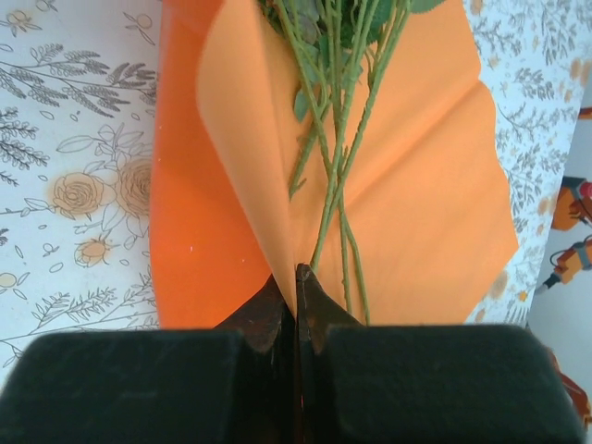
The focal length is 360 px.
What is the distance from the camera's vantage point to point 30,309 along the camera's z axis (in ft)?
0.741

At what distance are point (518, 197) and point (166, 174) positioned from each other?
1.585 ft

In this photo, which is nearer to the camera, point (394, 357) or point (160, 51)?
point (394, 357)

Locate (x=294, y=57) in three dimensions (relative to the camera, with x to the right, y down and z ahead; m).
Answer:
(0.002, -0.125, 0.273)

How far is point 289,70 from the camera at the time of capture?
10.86 inches

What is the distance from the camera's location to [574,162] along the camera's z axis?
608mm

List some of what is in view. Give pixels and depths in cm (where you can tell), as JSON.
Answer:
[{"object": "paper", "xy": [231, 139]}, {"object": "stems", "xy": [338, 184], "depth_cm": 30.7}]

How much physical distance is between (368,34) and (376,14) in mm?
14

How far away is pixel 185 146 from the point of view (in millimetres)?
236

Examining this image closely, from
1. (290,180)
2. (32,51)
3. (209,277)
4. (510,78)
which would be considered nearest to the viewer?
(32,51)

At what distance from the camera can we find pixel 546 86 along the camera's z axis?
0.481 metres

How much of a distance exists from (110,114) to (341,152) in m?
0.170

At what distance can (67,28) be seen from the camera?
204 mm

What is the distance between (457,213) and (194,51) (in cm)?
35.2

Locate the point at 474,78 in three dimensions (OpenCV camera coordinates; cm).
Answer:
(20.3, -16.0, 39.8)

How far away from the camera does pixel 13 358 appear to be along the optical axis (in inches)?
8.93

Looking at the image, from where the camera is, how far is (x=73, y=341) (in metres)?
0.033

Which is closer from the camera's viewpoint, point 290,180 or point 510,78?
point 290,180
